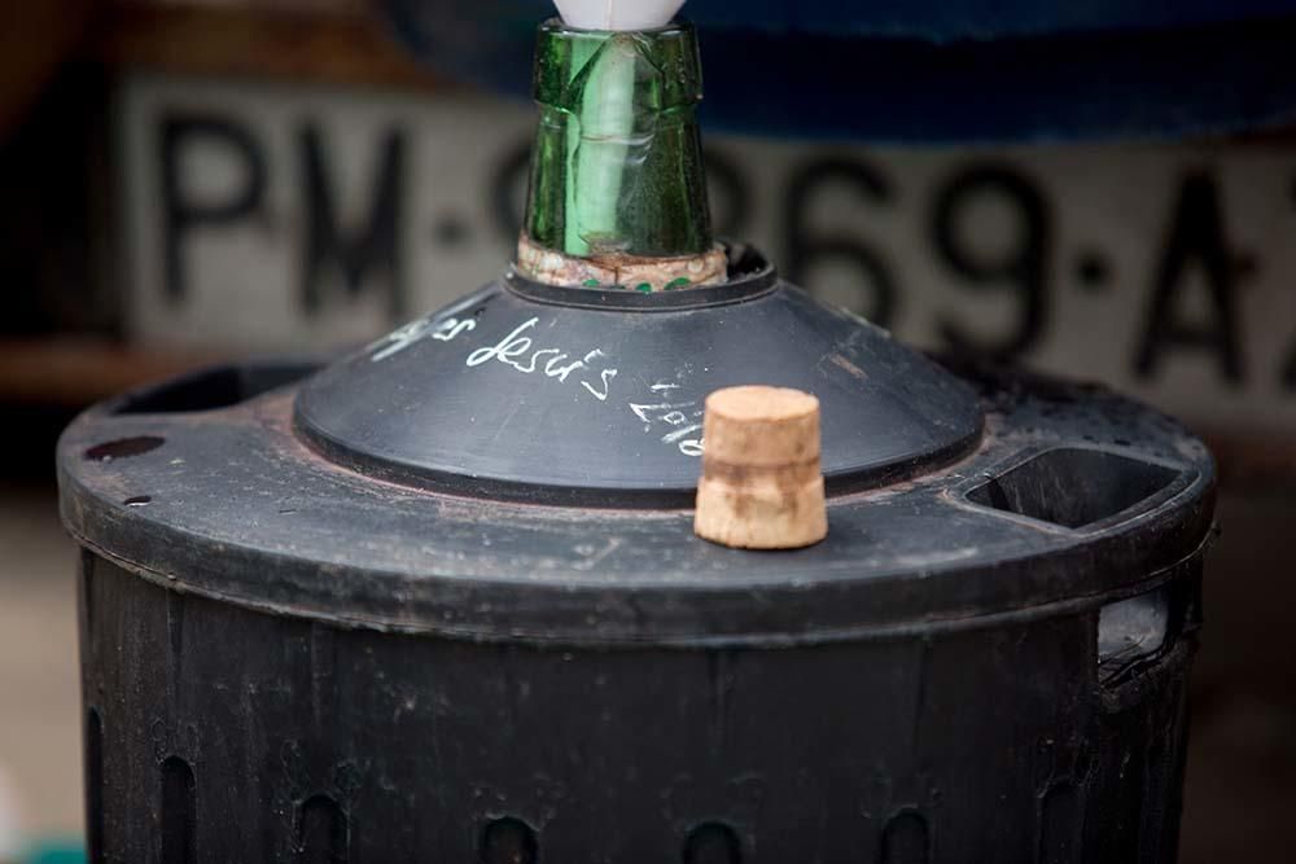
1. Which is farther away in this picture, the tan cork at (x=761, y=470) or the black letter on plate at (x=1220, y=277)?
The black letter on plate.
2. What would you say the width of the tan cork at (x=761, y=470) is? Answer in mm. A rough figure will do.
39 mm.
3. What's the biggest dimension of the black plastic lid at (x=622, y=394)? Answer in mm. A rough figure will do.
177 mm.
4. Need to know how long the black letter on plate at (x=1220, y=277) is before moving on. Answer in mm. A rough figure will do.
78 mm.
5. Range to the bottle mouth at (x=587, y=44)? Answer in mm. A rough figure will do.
774 mm.
